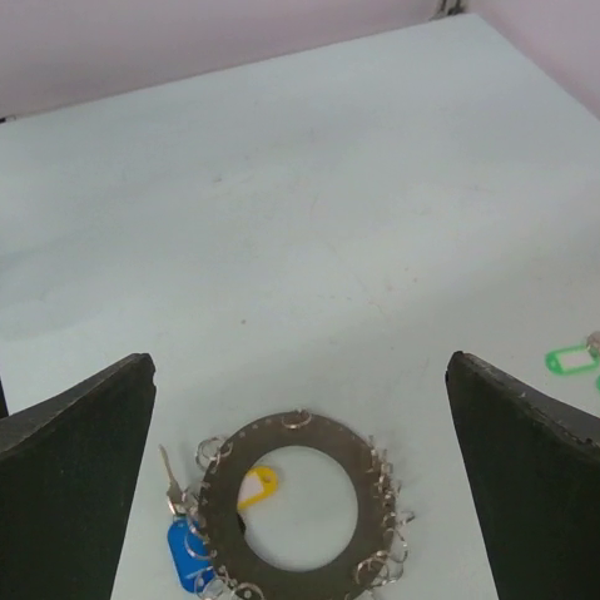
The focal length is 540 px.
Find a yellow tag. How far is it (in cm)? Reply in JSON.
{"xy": [259, 485], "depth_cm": 38.8}
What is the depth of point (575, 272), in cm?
51.8
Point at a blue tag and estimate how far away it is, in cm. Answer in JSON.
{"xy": [193, 566], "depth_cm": 35.7}
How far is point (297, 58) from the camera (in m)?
0.679
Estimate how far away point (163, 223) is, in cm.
51.9
